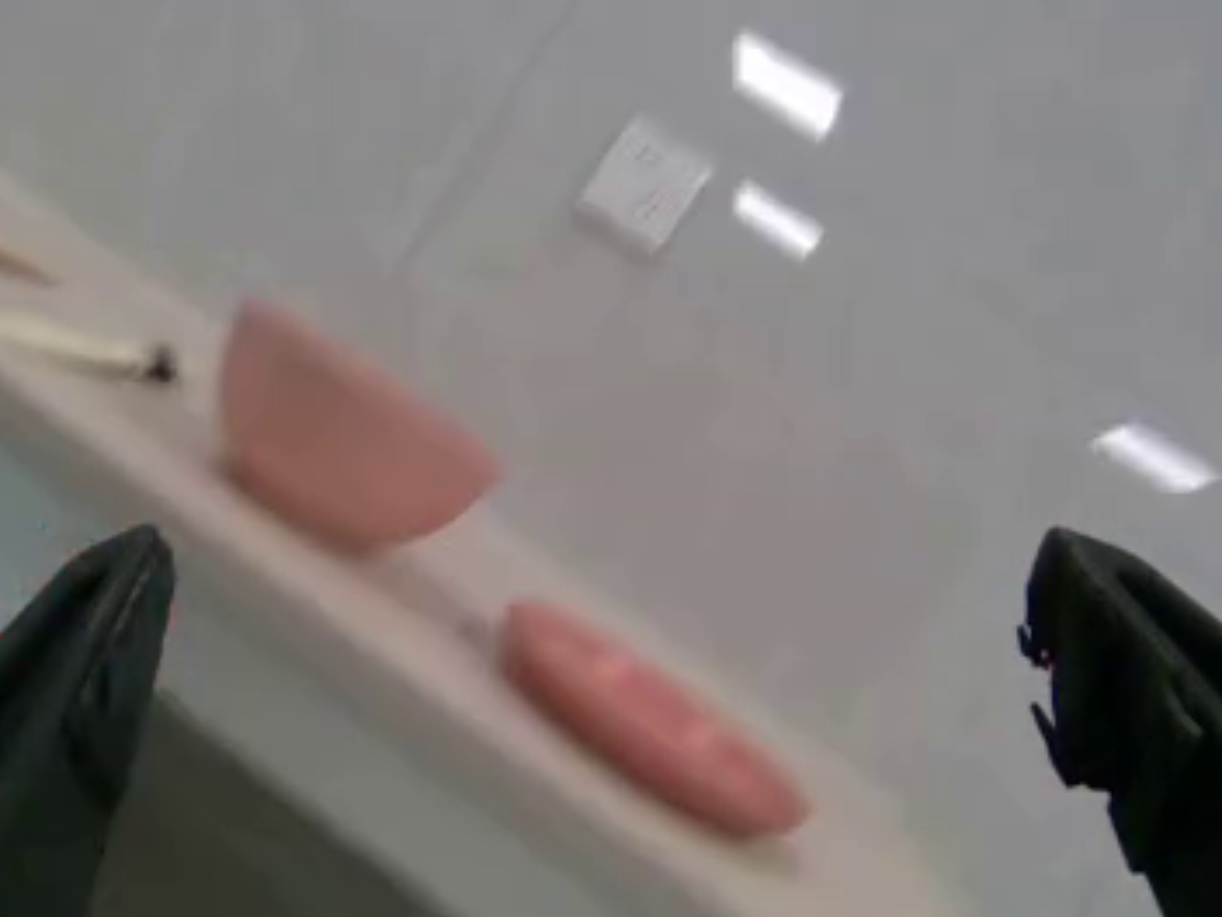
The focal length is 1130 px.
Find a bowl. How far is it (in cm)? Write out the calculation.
Location: (355, 463)
Edges: (224, 365), (443, 524)
Size in the image = √((443 − 224)² + (524 − 365)²) = 271 px
Real size ≈ 12.0 cm
Distance = focal length × real size ÷ size in the image = 1130 × 12.0 ÷ 271 = 50.0 cm
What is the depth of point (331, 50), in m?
1.014
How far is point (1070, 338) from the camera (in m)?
0.870
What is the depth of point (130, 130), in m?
1.073
